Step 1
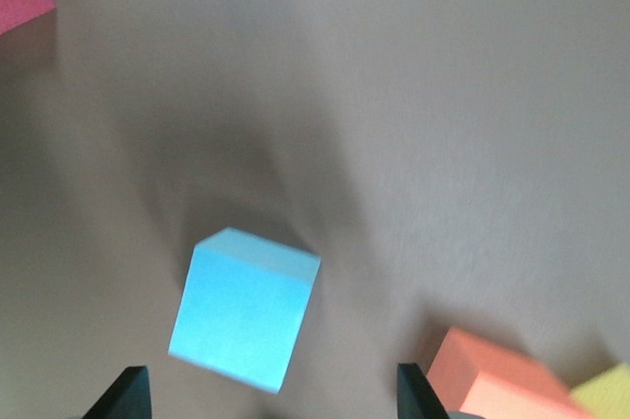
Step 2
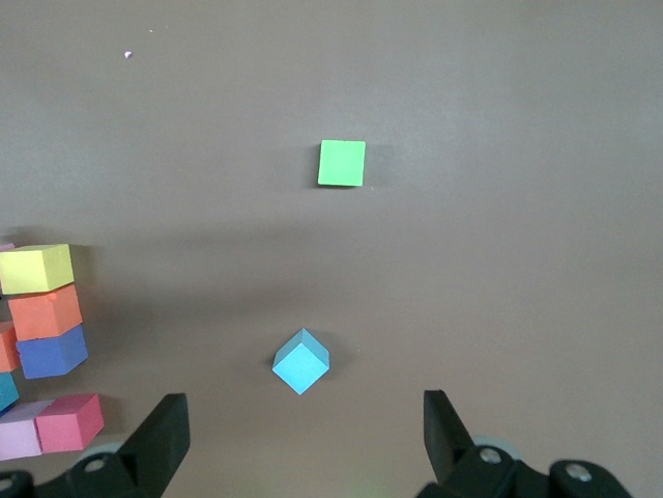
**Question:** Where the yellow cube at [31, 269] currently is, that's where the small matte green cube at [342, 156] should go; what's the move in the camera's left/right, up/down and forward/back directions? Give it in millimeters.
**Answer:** Left 424mm, down 151mm and forward 10mm.

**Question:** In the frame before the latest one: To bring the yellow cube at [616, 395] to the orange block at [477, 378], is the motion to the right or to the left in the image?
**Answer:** Left.

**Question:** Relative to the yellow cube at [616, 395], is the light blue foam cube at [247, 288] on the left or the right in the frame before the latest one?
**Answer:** Left.

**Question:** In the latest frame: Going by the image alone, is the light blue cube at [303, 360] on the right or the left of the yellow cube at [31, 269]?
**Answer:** Right.

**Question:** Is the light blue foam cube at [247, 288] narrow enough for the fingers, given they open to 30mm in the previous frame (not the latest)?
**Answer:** No.

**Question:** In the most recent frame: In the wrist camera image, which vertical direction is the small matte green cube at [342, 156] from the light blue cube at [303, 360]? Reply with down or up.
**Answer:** Up.

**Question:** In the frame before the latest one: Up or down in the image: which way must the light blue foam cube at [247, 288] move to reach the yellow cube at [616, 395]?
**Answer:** Down.

